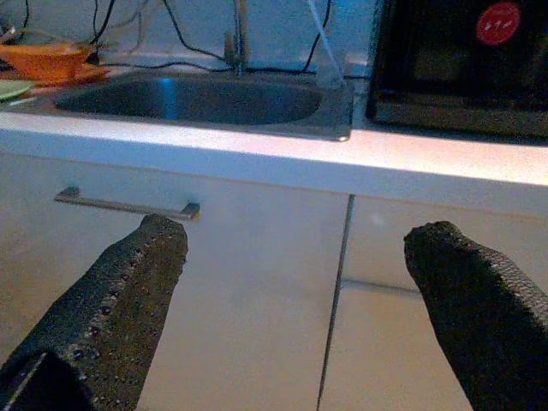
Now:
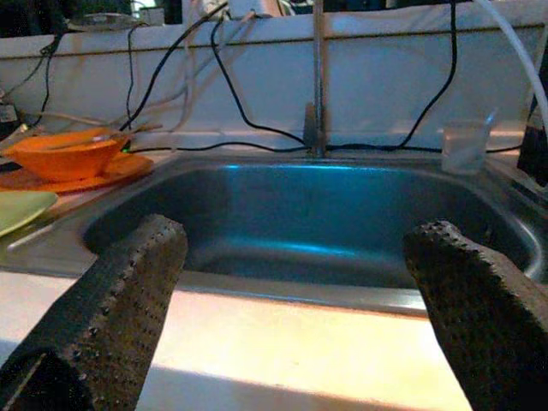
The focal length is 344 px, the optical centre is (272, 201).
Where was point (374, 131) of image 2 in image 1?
[283, 58]
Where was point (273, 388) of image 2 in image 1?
[134, 144]
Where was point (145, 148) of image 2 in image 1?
[110, 63]
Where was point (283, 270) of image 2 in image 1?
hidden
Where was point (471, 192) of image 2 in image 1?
[321, 98]
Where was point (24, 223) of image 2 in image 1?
[17, 93]
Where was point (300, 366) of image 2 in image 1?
[149, 139]
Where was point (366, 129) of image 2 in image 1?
[277, 56]
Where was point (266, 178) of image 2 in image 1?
[197, 89]
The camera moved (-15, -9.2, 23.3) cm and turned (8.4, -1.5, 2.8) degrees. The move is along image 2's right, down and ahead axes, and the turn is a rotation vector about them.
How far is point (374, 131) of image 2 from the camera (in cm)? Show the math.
Match in image 1: (283, 58)
Lens distortion: small
Without the rotation = (283, 58) rotated by (-8.4, 1.5, -2.8) degrees = (286, 113)
Disparity in x = 286 - 374 = -88 px
Pixels from centre = 286 - 272 = 14 px
Depth = (focal length * move right - pixels from centre * move ahead) / disparity = (344 * (-15) - 14 * 23.3) / (-88) = (-5160 - 326.2) / (-88) = -5486.2 / (-88) = 62.3 cm
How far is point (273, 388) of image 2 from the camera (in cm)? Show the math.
Match in image 1: (134, 144)
Lens distortion: small
Without the rotation = (134, 144) rotated by (-8.4, 1.5, -2.8) degrees = (145, 202)
Disparity in y = 202 - 388 = -186 px
Pixels from centre = 202 - 201 = 1 px
Depth = (focal length * move down - pixels from centre * move ahead) / disparity = (344 * (-9.2) - 1 * 23.3) / (-186) = (-3164.8 - 23.3) / (-186) = -3188.1 / (-186) = 17.1 cm
